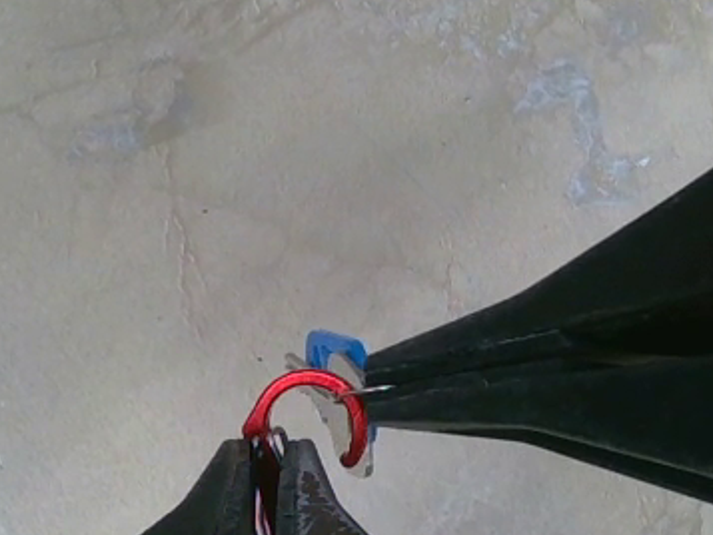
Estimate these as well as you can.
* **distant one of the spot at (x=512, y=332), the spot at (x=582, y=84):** the spot at (x=582, y=84)
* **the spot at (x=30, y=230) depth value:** 9.2 inches
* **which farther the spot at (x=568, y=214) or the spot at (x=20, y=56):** the spot at (x=568, y=214)
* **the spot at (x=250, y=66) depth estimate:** 10.3 inches
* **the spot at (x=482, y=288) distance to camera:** 10.7 inches
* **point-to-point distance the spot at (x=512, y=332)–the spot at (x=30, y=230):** 6.8 inches
